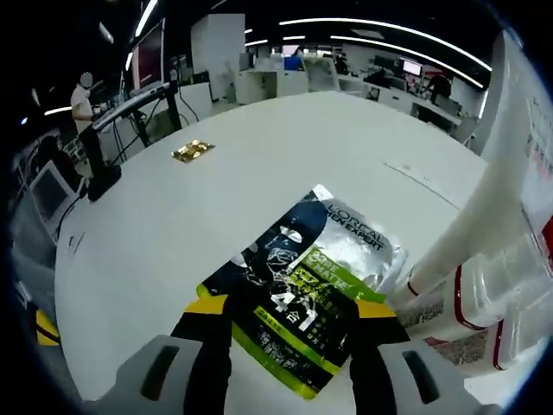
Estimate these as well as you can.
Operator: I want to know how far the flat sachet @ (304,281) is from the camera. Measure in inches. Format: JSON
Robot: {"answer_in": 5.1}
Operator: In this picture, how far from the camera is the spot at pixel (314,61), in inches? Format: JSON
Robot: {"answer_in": 47.7}
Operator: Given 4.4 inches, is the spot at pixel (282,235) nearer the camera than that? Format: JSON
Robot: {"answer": false}
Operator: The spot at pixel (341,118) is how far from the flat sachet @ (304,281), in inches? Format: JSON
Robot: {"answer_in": 16.5}
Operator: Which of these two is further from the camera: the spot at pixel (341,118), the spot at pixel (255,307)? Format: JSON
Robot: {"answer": "spot at pixel (341,118)"}
